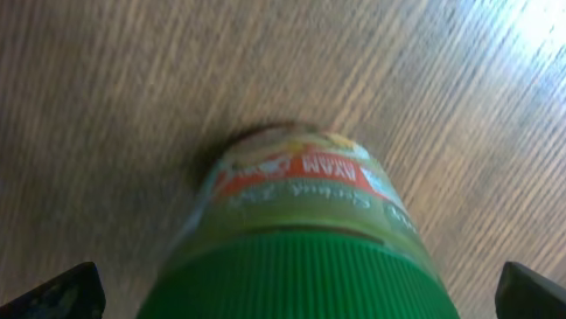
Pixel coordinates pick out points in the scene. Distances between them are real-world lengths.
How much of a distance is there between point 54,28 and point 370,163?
3.94 inches

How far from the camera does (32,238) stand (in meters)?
0.142

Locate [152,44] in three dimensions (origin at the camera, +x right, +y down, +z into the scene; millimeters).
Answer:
(-39, -34, 114)

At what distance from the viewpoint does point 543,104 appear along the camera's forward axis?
0.386ft

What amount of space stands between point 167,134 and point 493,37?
106 mm

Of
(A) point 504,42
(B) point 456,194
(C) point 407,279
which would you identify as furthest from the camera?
(B) point 456,194

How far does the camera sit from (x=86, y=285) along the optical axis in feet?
0.293

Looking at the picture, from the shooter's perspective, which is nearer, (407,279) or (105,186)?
(407,279)

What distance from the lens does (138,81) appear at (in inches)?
4.65

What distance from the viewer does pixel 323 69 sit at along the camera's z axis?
0.378 ft

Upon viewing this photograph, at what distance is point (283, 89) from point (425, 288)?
74 mm

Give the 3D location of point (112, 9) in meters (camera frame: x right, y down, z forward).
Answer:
(-0.049, -0.043, 0.110)

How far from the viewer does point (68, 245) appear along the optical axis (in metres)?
0.143

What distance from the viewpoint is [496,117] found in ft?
0.393

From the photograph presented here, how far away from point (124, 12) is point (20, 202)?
0.254 feet

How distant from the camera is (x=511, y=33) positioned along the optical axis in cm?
10.9

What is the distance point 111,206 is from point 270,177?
7.8 cm

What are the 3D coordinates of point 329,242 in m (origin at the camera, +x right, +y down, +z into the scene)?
(0.008, 0.014, 0.063)

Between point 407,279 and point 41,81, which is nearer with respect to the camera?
point 407,279

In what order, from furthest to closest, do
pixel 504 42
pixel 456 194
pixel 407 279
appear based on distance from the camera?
1. pixel 456 194
2. pixel 504 42
3. pixel 407 279

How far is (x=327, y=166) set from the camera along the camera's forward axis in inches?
3.50

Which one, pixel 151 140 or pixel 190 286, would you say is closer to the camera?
pixel 190 286
